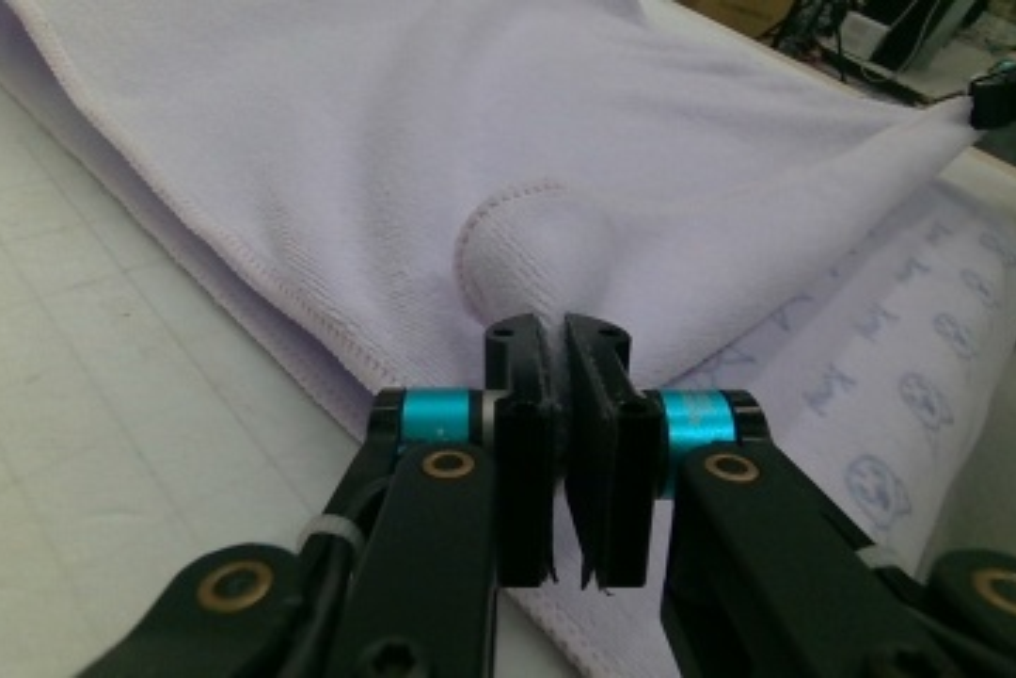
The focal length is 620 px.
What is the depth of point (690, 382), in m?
0.17
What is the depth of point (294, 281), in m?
0.15
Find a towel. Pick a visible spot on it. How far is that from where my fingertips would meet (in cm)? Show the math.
Where the fingertips would meet: pixel (543, 379), depth ~ 11.4 cm
Towel: pixel (413, 168), depth ~ 20.6 cm
Forward = object depth - fingertip depth = 20.6 - 11.4 = 9.2 cm
Right of the fingertips ~ -3.6 cm
Down from the fingertips ~ -6.5 cm
Distance = sqrt(forward**2 + right**2 + down**2) = sqrt(9.2**2 + (-3.6)**2 + (-6.5)**2) = 11.8 cm
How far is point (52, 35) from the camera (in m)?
0.19
